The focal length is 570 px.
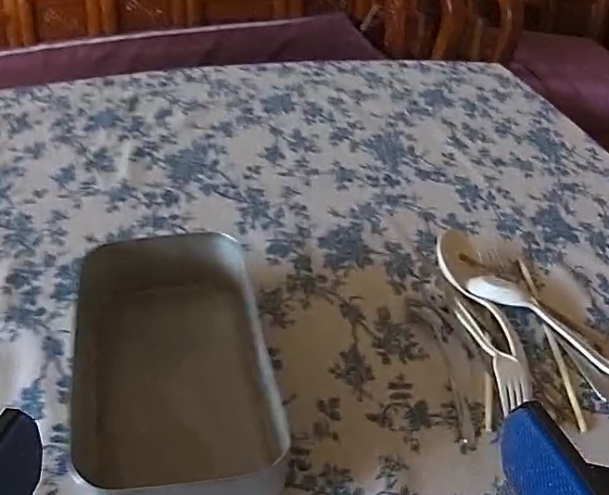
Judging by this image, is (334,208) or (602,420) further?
(334,208)

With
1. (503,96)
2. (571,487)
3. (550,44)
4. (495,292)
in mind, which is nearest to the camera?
(571,487)

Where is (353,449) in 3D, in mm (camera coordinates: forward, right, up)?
(350, 33, -129)

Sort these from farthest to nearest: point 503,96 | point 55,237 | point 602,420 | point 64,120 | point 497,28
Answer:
point 497,28 > point 503,96 > point 64,120 > point 55,237 > point 602,420

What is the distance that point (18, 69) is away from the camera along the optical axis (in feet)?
3.750

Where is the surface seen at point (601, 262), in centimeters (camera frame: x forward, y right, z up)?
(51.5, 29.6, -1.5)

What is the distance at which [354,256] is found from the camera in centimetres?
50.2

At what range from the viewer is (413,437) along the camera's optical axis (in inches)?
14.12

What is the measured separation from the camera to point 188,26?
1.384m

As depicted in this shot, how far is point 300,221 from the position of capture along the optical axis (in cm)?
54.0

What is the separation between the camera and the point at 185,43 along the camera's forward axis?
1.250 metres

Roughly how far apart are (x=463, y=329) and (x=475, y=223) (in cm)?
15.1

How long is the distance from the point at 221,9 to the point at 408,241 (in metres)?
1.097

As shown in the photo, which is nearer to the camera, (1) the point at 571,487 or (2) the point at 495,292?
(1) the point at 571,487

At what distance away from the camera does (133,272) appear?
431mm

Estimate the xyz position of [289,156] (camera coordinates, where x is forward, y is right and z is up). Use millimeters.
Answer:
(635, -16, 102)

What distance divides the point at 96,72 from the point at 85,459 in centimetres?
99.9

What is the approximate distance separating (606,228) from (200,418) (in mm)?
466

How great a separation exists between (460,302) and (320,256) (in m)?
0.128

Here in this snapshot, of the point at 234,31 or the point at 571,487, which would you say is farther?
the point at 234,31

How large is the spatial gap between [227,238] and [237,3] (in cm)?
114.5

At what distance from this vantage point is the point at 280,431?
1.039 ft

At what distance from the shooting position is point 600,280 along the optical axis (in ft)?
1.621
